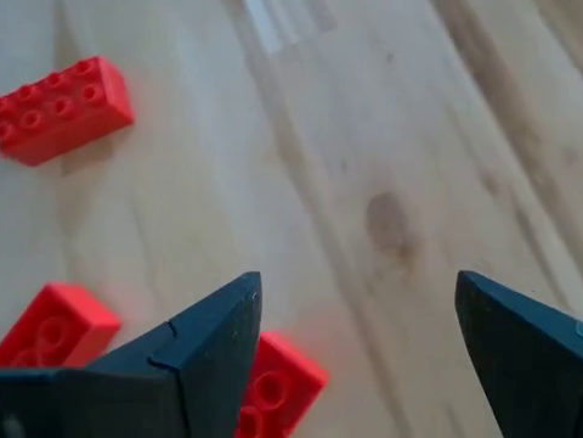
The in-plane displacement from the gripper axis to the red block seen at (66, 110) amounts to 14 cm to the left and 4 cm up.
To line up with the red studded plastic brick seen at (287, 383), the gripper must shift left.
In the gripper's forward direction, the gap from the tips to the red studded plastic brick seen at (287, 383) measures 2 cm.
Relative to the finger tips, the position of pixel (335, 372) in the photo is lower.
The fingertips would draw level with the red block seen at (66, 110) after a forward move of 10 cm.
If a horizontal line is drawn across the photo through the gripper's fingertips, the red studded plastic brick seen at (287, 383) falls below it.
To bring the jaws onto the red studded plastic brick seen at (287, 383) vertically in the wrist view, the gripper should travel 5 cm down.
